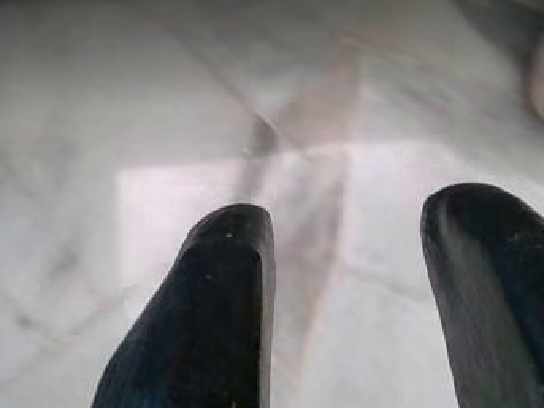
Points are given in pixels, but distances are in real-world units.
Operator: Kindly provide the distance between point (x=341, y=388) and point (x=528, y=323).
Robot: 0.606 meters
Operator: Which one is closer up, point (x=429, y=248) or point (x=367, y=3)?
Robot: Point (x=429, y=248)
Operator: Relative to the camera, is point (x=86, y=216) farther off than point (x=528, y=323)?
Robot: Yep
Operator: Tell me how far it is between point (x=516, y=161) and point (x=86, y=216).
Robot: 0.461 meters
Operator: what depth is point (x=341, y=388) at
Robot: 0.645 meters
